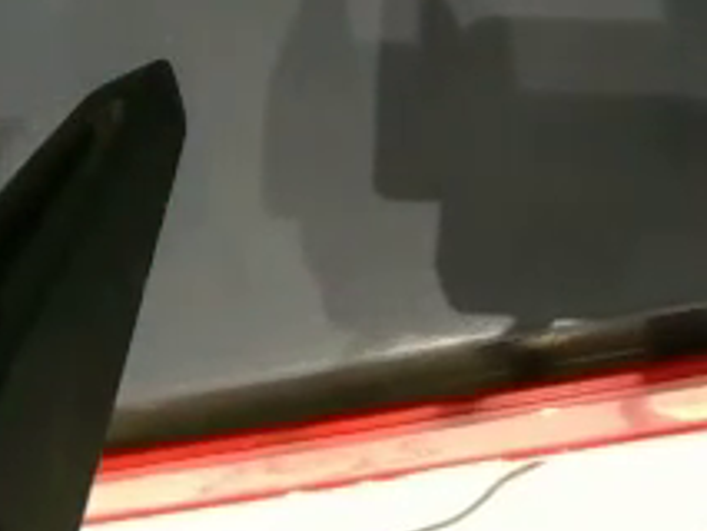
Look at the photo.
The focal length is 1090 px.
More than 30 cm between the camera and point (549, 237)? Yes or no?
no

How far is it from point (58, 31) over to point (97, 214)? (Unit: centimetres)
12.9 cm

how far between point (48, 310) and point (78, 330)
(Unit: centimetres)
0.7 cm

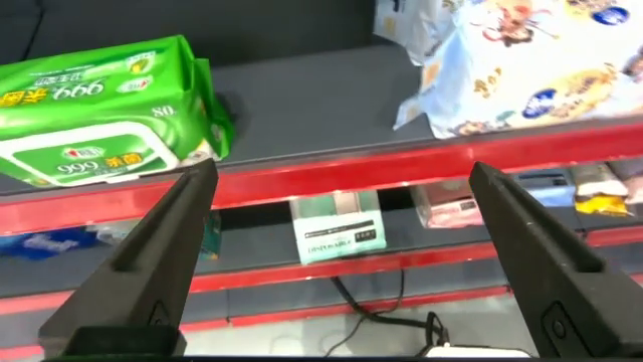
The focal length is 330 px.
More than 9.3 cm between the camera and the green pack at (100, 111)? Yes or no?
yes

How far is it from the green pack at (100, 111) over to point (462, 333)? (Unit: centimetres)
118.5 cm

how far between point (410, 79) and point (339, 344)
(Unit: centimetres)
94.4 cm

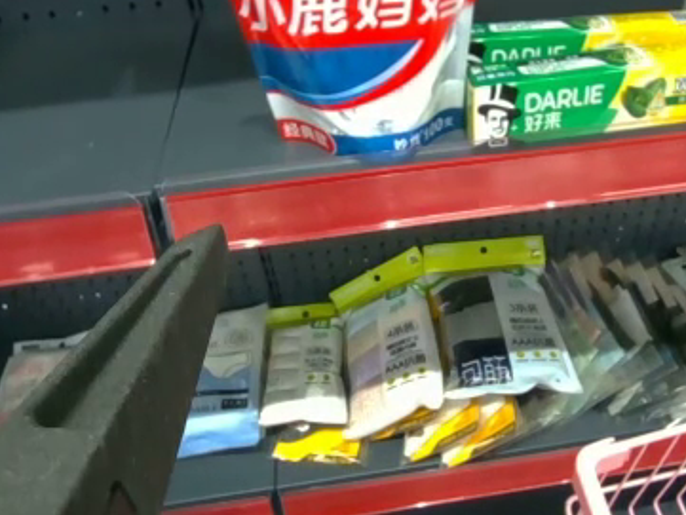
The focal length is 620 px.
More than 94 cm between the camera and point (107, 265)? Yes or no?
no

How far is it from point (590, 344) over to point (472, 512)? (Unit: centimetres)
39.7 cm

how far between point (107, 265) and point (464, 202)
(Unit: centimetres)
23.3 cm

